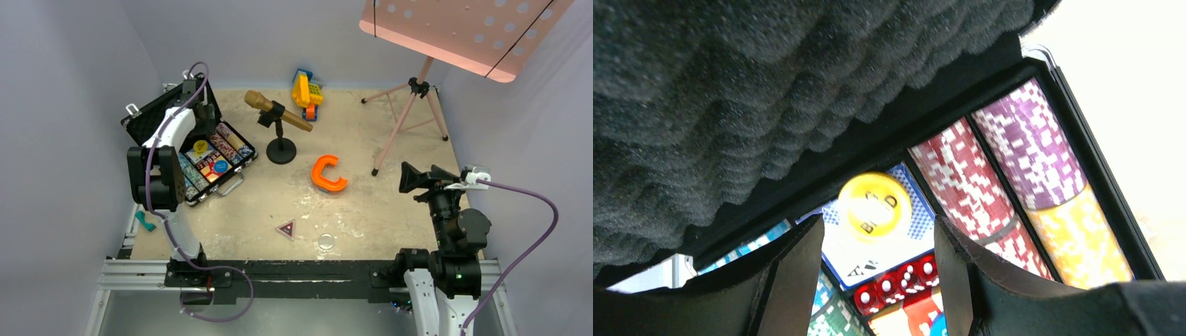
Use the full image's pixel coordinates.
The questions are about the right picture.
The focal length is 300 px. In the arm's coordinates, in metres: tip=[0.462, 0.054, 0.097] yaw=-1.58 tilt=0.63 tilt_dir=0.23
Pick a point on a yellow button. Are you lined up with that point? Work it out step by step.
Yellow button: at (876, 206)
Going straight down, the gripper lands at: (892, 191)
Gap right in the picture: about -0.011 m
Gap up in the picture: about -0.011 m
Picture right, in the arm's axes = (cos(yaw), sin(yaw)) = (cos(-1.58), sin(-1.58)) = (-0.009, -1.000)
Picture up, in the arm's axes = (-sin(yaw), cos(yaw)) = (1.000, -0.009)
Move = gap right * picture right + gap up * picture up = -0.011 * (-0.009, -1.000) + (-0.011) * (1.000, -0.009) = (-0.011, 0.011) m
New position = tip + move = (0.462, 0.054) + (-0.011, 0.011) = (0.451, 0.065) m
Distance to move = sqrt((-0.011)^2 + 0.011^2) = 0.016 m
Lined up (within 0.02 m)? 0.016 < 0.02, so yes
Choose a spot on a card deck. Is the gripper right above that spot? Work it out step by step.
Card deck: at (848, 258)
Going straight down, the gripper lands at: (892, 191)
Gap right in the picture: about -0.032 m
Gap up in the picture: about -0.055 m
Picture right, in the arm's axes = (cos(yaw), sin(yaw)) = (cos(-1.58), sin(-1.58)) = (-0.009, -1.000)
Picture up, in the arm's axes = (-sin(yaw), cos(yaw)) = (1.000, -0.009)
Move = gap right * picture right + gap up * picture up = -0.032 * (-0.009, -1.000) + (-0.055) * (1.000, -0.009) = (-0.055, 0.032) m
New position = tip + move = (0.462, 0.054) + (-0.055, 0.032) = (0.407, 0.086) m
Distance to move = sqrt((-0.055)^2 + 0.032^2) = 0.064 m
Lined up (within 0.02 m)? 0.064 >= 0.02, so no
